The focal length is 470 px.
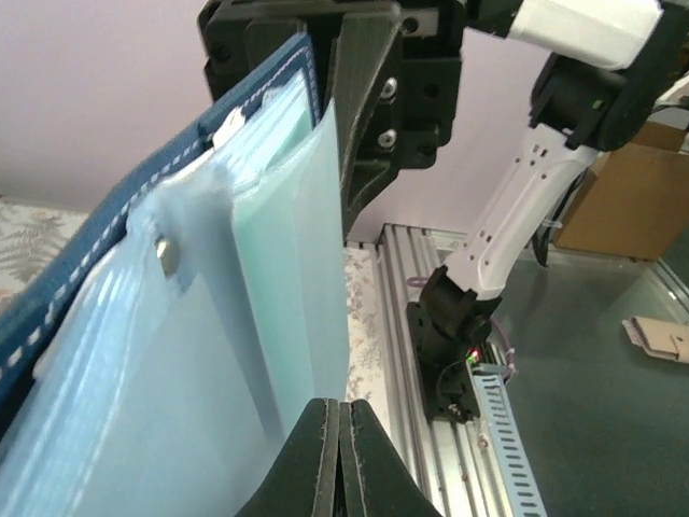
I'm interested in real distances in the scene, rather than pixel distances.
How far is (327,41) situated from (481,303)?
432mm

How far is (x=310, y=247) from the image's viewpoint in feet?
0.386

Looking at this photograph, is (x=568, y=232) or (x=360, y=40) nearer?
(x=360, y=40)

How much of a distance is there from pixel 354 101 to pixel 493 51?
66.0 cm

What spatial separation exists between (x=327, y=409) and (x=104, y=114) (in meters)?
0.798

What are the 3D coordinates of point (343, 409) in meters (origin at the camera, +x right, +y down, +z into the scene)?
(0.000, 0.027, 0.085)

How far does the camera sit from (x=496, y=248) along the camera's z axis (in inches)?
20.22

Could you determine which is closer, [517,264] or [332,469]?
[332,469]

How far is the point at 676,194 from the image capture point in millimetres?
860

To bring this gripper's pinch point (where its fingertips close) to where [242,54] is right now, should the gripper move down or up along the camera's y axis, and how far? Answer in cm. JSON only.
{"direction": "up", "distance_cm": 11.0}

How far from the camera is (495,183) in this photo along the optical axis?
33.66 inches

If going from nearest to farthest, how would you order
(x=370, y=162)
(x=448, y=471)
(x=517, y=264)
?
(x=370, y=162), (x=448, y=471), (x=517, y=264)

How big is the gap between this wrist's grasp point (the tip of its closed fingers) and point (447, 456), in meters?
0.507

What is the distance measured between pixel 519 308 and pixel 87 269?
2.566 ft

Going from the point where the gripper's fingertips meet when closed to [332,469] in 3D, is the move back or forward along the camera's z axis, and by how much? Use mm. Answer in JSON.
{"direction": "back", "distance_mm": 29}

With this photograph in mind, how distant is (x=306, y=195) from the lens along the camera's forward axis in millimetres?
111

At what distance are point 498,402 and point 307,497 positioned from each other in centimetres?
61.6

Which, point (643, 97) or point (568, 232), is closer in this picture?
point (643, 97)

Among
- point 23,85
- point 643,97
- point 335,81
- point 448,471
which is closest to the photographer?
point 335,81

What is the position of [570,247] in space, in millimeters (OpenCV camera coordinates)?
(441, -22, 922)

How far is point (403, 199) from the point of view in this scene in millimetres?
865

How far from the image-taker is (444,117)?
19.4 cm

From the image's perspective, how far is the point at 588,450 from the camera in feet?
1.917

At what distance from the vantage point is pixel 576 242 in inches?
36.13

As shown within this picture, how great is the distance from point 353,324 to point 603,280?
50.9 cm

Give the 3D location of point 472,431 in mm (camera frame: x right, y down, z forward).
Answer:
(156, 212, 576)

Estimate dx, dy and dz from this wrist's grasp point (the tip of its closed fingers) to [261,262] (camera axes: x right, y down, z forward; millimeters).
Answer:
(-16, -33, 1)
